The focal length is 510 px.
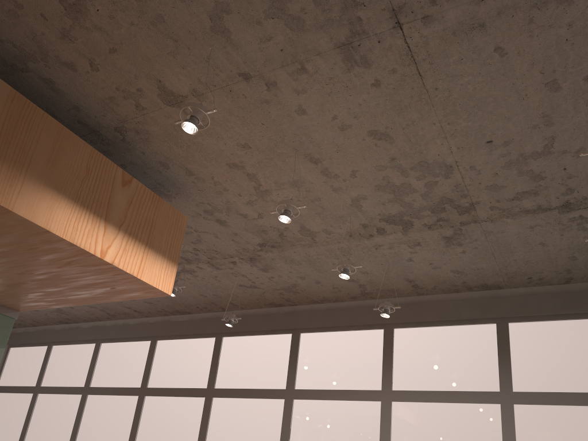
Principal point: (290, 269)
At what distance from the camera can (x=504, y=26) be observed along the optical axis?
2073 mm

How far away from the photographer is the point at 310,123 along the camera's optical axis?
2755 mm

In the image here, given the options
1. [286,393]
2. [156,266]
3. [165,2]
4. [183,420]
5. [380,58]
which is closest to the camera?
[165,2]

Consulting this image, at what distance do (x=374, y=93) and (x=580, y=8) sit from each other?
2.96ft

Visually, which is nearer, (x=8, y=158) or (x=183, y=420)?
(x=8, y=158)

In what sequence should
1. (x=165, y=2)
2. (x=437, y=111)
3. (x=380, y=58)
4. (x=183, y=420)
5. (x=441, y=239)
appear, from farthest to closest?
(x=183, y=420), (x=441, y=239), (x=437, y=111), (x=380, y=58), (x=165, y=2)

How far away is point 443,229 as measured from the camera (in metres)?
3.66

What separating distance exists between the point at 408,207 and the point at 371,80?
3.90ft

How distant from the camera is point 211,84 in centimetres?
257

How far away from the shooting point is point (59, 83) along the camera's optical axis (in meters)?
2.68

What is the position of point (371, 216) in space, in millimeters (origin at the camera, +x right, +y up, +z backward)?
(578, 376, -3594)

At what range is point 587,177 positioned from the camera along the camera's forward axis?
2.92m

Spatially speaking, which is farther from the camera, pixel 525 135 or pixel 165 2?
pixel 525 135

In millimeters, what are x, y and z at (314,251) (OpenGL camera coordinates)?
(205, 149, -4222)

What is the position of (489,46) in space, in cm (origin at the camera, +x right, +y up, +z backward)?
(85, 96, -217)

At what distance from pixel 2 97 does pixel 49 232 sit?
0.66 meters

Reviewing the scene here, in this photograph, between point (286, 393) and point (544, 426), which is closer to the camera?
point (544, 426)

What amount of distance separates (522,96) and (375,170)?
917 millimetres

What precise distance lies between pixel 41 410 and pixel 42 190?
5.37 meters

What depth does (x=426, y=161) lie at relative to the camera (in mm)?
2948

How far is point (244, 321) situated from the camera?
573 centimetres

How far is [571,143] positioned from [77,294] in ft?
10.3

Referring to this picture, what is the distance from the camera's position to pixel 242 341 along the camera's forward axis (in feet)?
18.6
